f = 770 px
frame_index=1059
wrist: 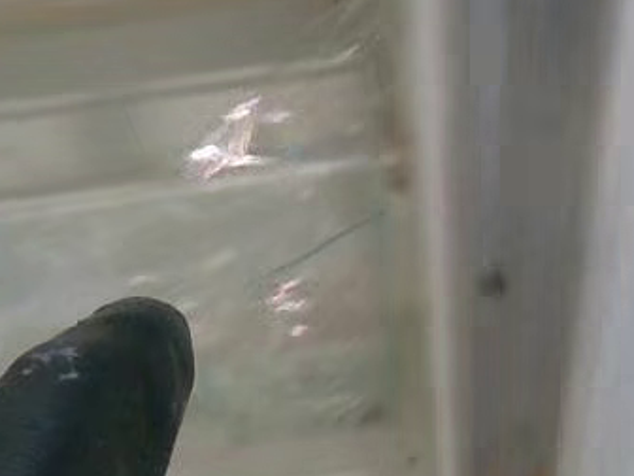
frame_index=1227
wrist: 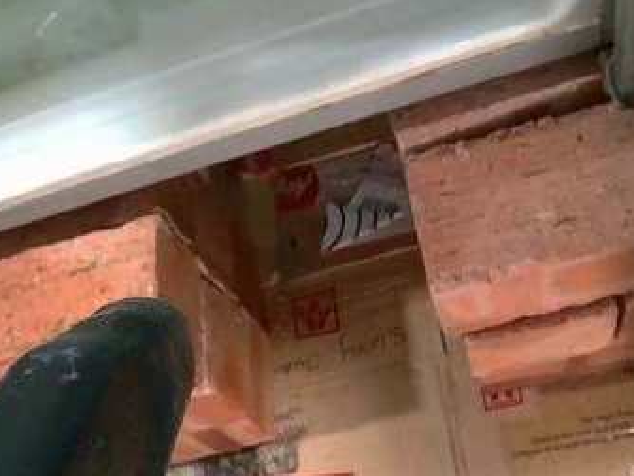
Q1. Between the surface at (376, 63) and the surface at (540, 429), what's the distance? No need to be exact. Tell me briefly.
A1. Estimated: 28 centimetres.

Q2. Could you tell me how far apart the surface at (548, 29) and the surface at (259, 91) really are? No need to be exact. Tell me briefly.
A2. Around 16 centimetres, point to point.

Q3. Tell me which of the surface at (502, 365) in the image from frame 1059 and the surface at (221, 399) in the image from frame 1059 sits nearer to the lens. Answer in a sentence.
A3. The surface at (502, 365) in the image from frame 1059 is nearer the lens.

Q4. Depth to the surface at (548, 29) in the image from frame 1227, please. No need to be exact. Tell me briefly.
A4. Approximately 40 centimetres.

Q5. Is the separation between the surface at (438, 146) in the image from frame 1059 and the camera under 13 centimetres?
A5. no

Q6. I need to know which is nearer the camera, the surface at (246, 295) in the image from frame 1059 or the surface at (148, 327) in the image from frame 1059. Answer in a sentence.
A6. The surface at (148, 327) in the image from frame 1059 is nearer the lens.

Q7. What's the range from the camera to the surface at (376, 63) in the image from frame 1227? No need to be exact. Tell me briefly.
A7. About 42 centimetres from the camera.

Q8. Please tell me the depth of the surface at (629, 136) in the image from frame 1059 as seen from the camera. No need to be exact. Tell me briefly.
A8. 20 centimetres or so.

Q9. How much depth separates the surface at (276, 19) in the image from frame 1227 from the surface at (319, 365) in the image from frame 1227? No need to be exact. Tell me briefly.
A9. 15 centimetres, approximately.

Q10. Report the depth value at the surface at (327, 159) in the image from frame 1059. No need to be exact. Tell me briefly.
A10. Roughly 41 centimetres.

